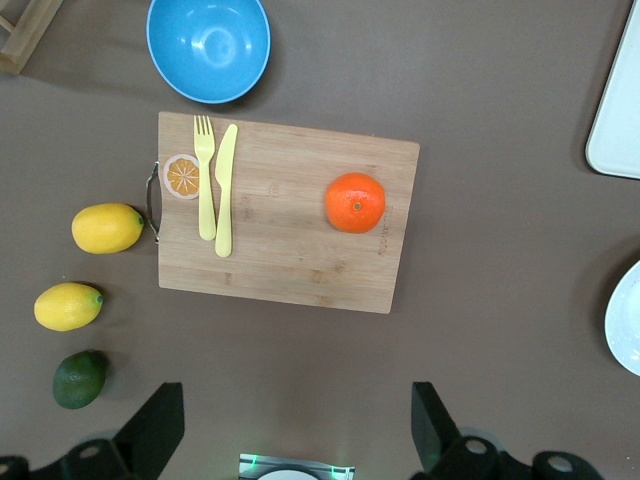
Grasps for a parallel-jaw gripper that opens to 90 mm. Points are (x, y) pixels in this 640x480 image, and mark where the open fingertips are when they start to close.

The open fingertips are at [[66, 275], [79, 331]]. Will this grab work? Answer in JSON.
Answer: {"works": true}

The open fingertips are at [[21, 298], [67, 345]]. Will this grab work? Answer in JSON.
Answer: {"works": false, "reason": "misses"}

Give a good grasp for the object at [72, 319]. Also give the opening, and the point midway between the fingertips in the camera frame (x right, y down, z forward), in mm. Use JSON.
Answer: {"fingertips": [[49, 278], [93, 328]], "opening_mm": 88, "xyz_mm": [-344, 82, 527]}

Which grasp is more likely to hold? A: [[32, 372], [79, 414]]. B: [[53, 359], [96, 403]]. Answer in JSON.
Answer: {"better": "B", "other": "misses"}

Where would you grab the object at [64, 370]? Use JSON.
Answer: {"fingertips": [[56, 358], [106, 396]]}

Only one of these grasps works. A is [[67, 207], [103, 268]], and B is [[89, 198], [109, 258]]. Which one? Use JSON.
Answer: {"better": "B", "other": "slips"}

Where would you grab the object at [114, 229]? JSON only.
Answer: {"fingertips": [[93, 195], [127, 256]]}

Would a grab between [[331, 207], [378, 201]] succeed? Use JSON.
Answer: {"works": false, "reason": "too_narrow"}

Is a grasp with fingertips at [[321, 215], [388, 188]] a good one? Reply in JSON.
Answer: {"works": true}

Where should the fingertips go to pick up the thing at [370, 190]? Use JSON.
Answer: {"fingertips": [[321, 217], [389, 188]]}

